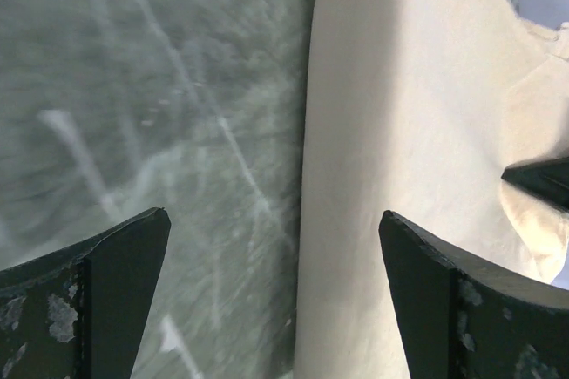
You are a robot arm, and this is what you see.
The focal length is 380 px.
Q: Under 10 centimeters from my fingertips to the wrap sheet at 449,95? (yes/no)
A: no
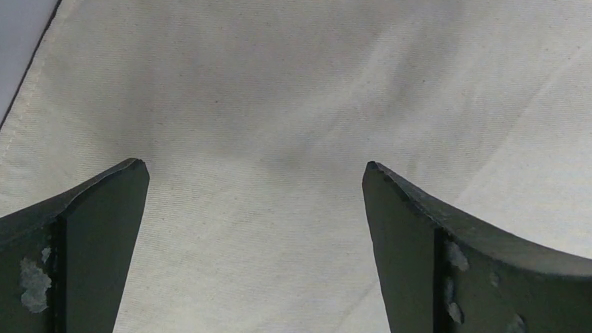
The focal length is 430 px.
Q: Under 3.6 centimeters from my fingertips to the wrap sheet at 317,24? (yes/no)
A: no
